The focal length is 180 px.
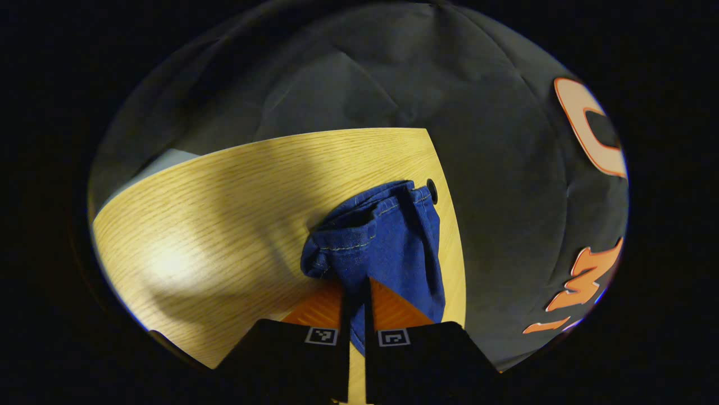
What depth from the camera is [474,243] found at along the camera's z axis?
1.473ft

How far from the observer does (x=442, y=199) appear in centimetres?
41.8

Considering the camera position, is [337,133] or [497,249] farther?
[497,249]

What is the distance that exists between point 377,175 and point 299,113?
340 mm

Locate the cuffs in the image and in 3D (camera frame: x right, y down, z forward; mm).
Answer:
[365,216], at (7, 13, 180)

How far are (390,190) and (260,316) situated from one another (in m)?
0.20

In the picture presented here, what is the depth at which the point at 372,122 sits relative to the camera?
0.42m

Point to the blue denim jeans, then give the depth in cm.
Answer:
[387, 247], 18.7 cm

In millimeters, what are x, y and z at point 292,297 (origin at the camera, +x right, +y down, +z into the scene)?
(-51, 81, 116)

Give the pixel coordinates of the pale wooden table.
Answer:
(224, 214)

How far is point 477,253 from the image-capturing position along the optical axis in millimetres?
444

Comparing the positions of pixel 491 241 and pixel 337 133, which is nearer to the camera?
pixel 337 133

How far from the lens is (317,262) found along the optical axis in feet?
0.44

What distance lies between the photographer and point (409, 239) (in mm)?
221

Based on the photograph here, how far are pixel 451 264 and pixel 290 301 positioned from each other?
1.401 feet

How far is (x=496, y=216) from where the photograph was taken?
1.233ft

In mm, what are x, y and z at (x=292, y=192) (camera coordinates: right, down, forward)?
(-53, -12, 137)

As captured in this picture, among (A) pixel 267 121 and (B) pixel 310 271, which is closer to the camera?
(B) pixel 310 271

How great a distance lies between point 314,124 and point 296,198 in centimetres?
38.1

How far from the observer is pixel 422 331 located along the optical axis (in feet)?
0.21
